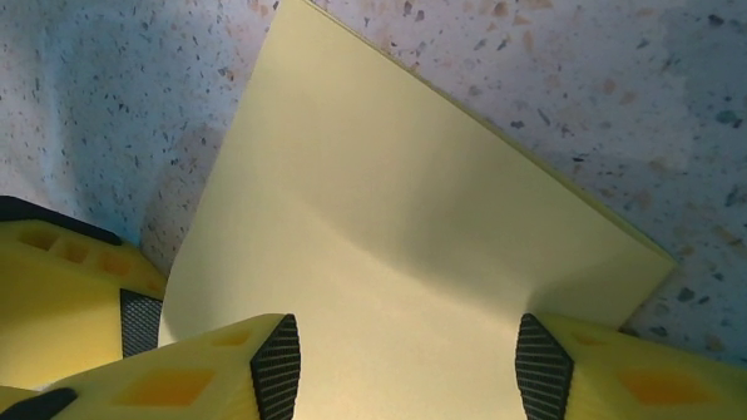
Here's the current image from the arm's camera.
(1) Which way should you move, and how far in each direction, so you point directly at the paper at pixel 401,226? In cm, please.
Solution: left 0.2 cm and up 1.3 cm
